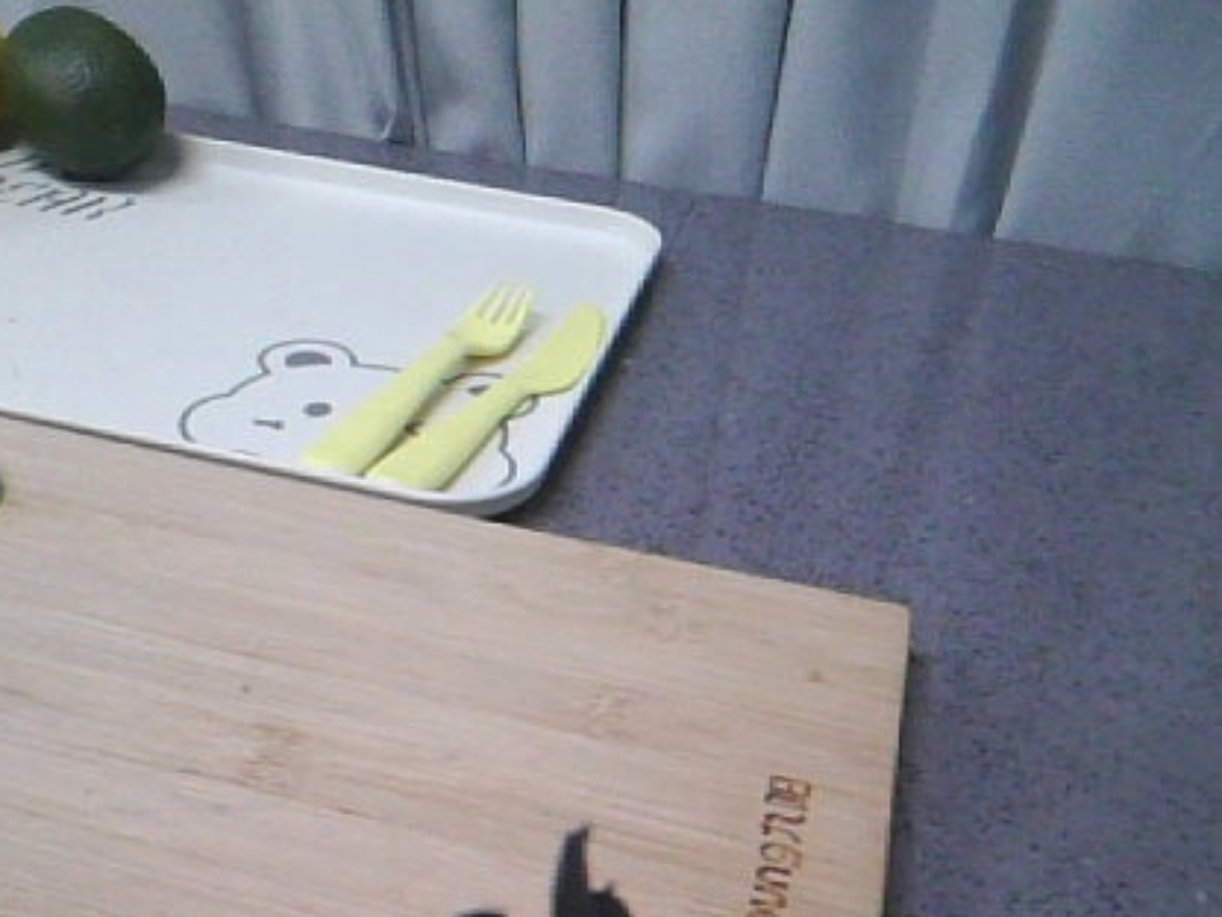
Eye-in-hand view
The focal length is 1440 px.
### which direction in depth does the wooden cutting board at <39, 853> travel to get to the green fruit at <86, 95>: farther from the camera or closer to it?
Farther.

### In the image, is the tray at <210, 304> down or up with respect to the green fruit at <86, 95>?
Down.

### To get to the tray at <210, 304>, which way along the depth axis does the wooden cutting board at <39, 853> move, closer to the camera or farther from it?
Farther.

### Given a maximum jaw aperture of 9.1 cm, is the green fruit at <86, 95> narrow enough to be grasped between the jaws? Answer yes or no.
Yes.

### answer left or right: which way must the green fruit at <86, 95> move to be horizontally centred in the image?
Right.

### Answer up or down. In the frame, which way is the wooden cutting board at <39, 853> from the tray at <210, 304>?
Down.

